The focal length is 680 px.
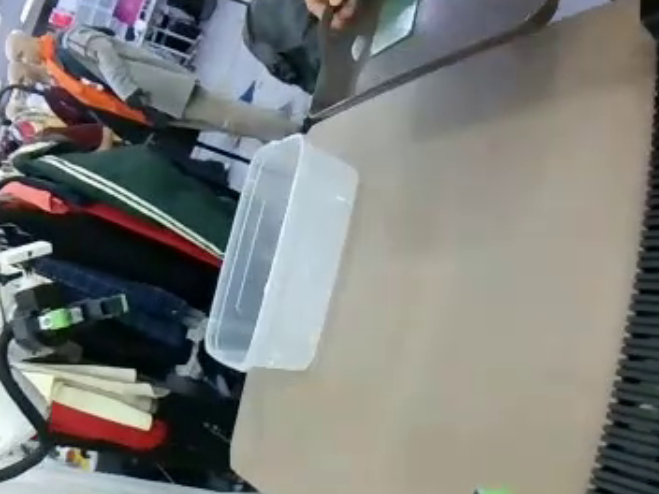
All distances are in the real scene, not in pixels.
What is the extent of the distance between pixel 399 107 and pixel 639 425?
0.580 metres

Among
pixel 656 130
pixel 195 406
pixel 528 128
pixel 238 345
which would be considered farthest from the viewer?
pixel 195 406

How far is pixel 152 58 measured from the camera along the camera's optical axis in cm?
332.9

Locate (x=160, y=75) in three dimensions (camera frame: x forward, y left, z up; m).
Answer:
(3.307, 0.849, 0.888)

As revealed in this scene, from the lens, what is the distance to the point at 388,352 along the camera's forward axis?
75.8cm

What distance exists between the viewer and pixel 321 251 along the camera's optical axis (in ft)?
2.948

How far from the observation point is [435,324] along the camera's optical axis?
0.695 meters

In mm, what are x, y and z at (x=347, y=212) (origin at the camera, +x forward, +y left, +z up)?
(927, -25, 48)

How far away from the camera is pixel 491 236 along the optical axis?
0.651 meters

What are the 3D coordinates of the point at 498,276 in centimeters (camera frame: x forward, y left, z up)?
(62.7, -16.1, -2.5)

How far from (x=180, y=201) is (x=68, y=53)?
67.08 inches

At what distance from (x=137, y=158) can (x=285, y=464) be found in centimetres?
132.1

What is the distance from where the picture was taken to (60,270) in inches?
73.23

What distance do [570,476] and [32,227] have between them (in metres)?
1.771

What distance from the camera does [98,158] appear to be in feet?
6.344

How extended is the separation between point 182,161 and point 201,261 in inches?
12.52

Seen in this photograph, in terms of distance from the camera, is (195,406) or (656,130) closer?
(656,130)

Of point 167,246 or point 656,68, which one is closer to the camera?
point 656,68

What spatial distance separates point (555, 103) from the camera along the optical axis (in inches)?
24.23

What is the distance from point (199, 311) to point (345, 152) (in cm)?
121.5

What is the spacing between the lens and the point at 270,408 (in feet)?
3.254

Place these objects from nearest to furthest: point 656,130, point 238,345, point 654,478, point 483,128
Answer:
1. point 654,478
2. point 656,130
3. point 483,128
4. point 238,345

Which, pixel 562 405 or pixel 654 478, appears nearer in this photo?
pixel 654 478
